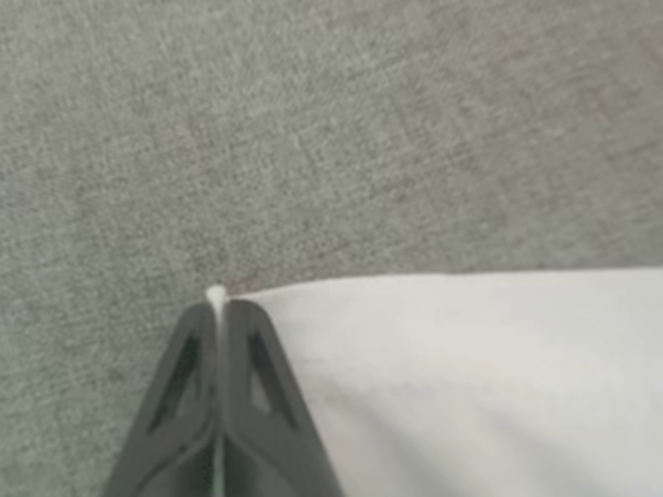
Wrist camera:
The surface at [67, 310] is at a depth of 3.5 inches.
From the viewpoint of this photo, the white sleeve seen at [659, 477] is 3.6 inches away.
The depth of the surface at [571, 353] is 3.7 inches.
